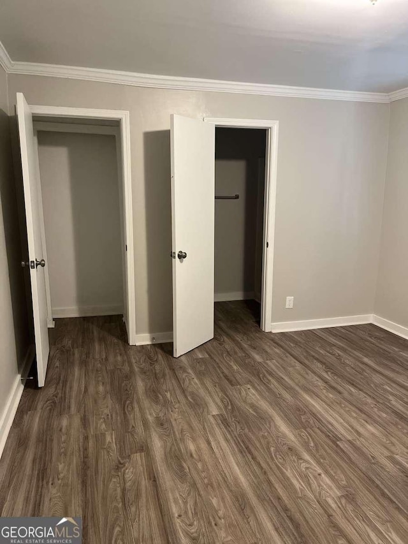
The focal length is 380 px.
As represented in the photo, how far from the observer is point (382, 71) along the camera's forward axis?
10.3 ft

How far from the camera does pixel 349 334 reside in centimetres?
401

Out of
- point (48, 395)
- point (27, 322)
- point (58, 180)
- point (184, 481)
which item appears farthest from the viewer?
point (58, 180)

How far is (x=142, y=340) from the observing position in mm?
3695

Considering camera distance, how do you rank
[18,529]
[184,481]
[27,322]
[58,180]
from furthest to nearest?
[58,180] > [27,322] > [184,481] > [18,529]

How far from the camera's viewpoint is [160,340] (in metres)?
3.74

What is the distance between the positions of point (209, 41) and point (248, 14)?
43cm

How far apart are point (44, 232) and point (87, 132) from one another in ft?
3.97

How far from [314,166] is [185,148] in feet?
4.81

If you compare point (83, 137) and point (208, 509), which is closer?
point (208, 509)

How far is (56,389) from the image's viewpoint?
9.23 feet

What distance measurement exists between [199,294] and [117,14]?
225 cm

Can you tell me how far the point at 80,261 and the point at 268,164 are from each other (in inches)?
96.0

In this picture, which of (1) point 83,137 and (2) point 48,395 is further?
(1) point 83,137

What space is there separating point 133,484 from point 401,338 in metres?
3.15

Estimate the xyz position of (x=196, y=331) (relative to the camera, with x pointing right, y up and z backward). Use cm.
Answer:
(-7, -57, -360)

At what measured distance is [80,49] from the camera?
2.66 metres

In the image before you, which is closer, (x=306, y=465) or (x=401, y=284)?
(x=306, y=465)

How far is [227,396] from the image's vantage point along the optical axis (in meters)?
2.74

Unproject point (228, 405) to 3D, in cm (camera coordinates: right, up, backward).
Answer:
(17, -93, -262)

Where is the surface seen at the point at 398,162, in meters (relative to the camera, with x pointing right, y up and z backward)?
(2.01, 1.13, -3.92)

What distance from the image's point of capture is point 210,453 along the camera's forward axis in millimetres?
2131

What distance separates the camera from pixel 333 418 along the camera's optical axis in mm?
2488
